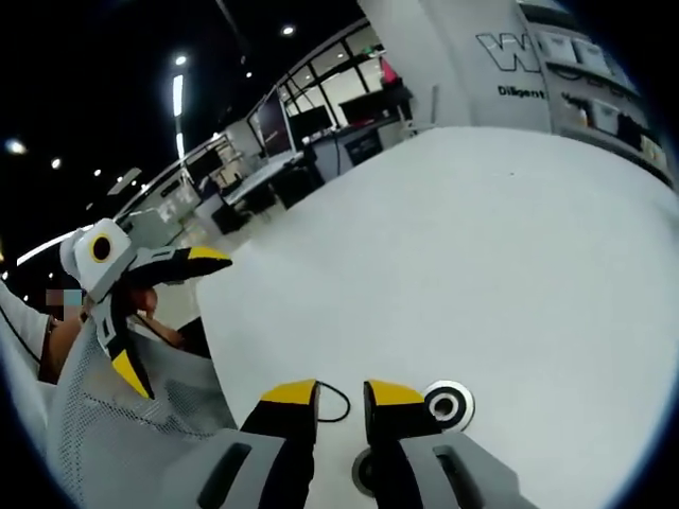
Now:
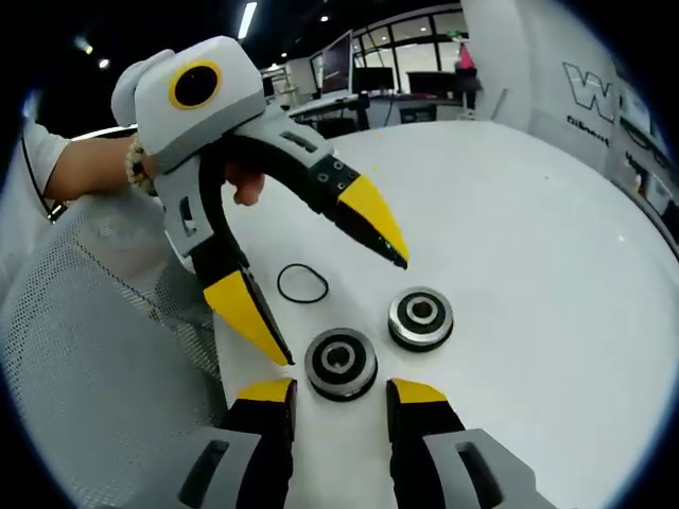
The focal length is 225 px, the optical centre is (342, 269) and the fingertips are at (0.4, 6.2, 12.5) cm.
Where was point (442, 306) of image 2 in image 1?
[462, 396]
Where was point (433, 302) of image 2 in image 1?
[453, 396]
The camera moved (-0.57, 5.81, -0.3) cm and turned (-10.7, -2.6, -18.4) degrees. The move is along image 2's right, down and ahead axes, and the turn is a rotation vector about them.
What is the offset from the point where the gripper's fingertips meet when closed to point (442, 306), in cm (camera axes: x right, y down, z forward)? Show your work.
In image 1: (462, 396)
Lens distortion: too large to triangulate
Estimated depth ≈ 13.1 cm
Right of the camera ≈ 6.4 cm
Down from the camera ≈ 2.4 cm
From the fingertips = (right, down, depth) - fingertips = (6.4, 2.4, 13.1) - (0.4, 6.2, 12.5) = (6.0, -3.8, 0.6) cm
Between the fingers? no
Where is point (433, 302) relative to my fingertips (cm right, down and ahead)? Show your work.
In image 1: (453, 396)
Lens distortion: too large to triangulate
Estimated depth ≈ 13.3 cm
Right of the camera ≈ 5.8 cm
Down from the camera ≈ 2.1 cm
From the fingertips = (right, down, depth) - fingertips = (5.8, 2.1, 13.3) - (0.4, 6.2, 12.5) = (5.4, -4.1, 0.8) cm
Between the fingers? no
